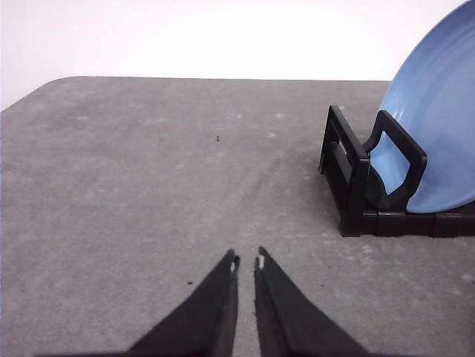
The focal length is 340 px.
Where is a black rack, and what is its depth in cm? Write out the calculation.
Pixel: (369, 211)
Edges: (396, 235), (397, 122)
Size in the image = √((397 - 396)² + (235 - 122)²) = 113 px
Real size ≈ 10.6 cm
Depth = focal length · real size / size in the image = 340 · 10.6 / 113 = 31.9 cm
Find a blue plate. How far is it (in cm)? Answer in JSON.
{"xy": [429, 97], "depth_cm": 35.8}
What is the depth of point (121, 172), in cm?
39.2
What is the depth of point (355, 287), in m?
0.258
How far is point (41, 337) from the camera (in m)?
0.219
